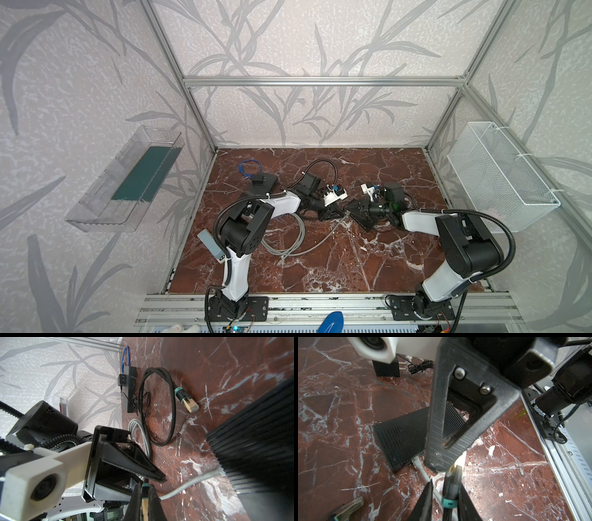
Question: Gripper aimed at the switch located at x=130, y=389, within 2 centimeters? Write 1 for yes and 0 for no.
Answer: 0

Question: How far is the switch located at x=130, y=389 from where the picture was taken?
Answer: 39.1 centimeters

